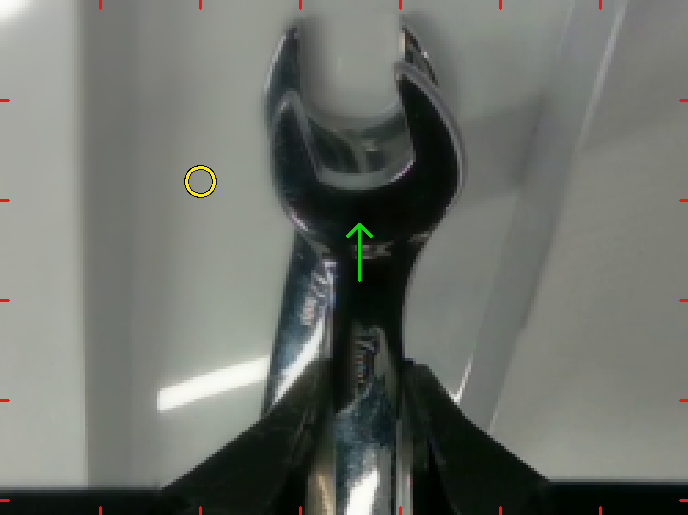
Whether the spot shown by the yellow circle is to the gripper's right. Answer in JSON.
{"answer": false}
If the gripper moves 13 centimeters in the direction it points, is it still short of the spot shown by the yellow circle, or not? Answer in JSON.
{"answer": false}
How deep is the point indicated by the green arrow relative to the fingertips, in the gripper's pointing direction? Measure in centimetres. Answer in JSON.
{"answer_cm": 1.5}
